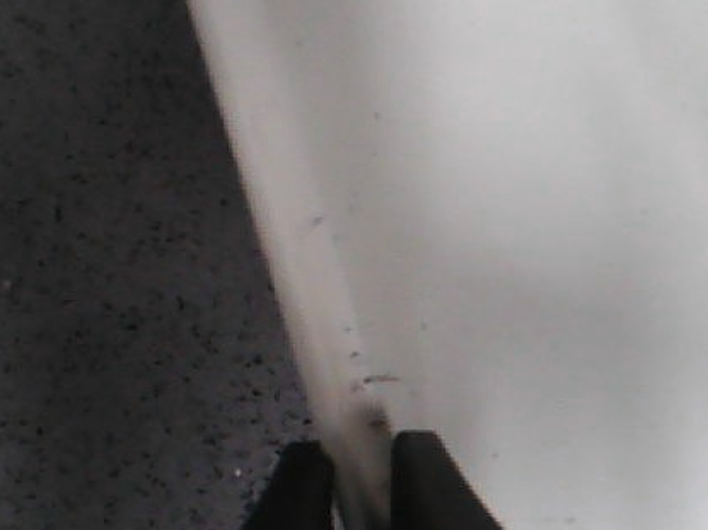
- Point x=133, y=7 farther than point x=695, y=384 by?
(A) 2.3cm (B) 4.0cm
- (B)
- Please tell me the depth of point x=24, y=34 as seen from the camera.
(A) 19.3cm (B) 9.0cm (C) 4.2cm
- (A)
- Tell me the distance between the camera and point x=608, y=282.
(A) 8.5cm (B) 28.4cm (C) 15.5cm
- (C)
